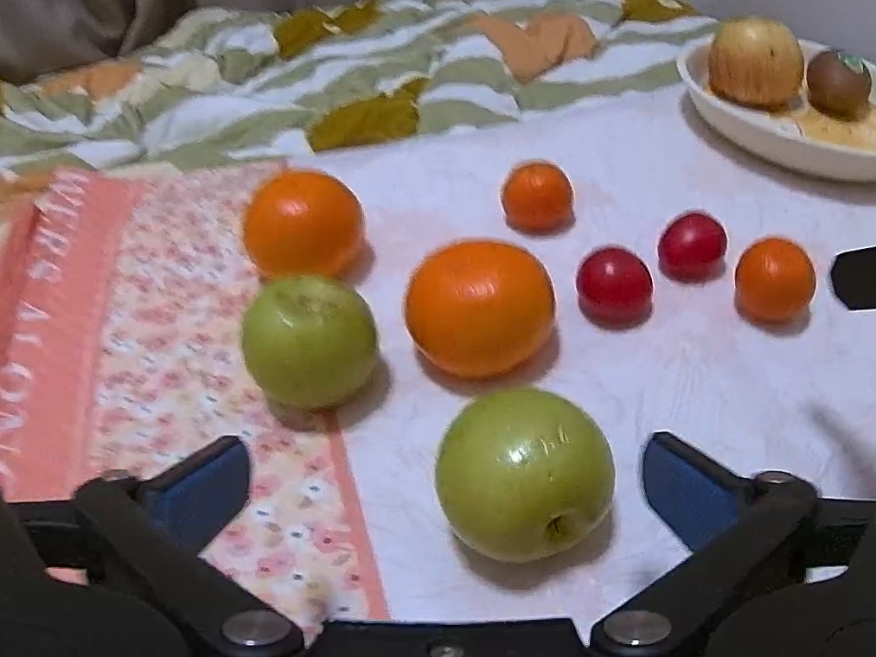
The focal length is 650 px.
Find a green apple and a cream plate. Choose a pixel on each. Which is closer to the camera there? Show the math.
Green apple: pixel (525, 468), depth ≈ 17.4 cm
Cream plate: pixel (770, 136), depth ≈ 33.4 cm
Depths: 17.4 < 33.4
Closer: green apple
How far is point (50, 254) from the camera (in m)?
0.34
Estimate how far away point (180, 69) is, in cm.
100.6
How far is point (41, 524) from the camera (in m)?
0.08
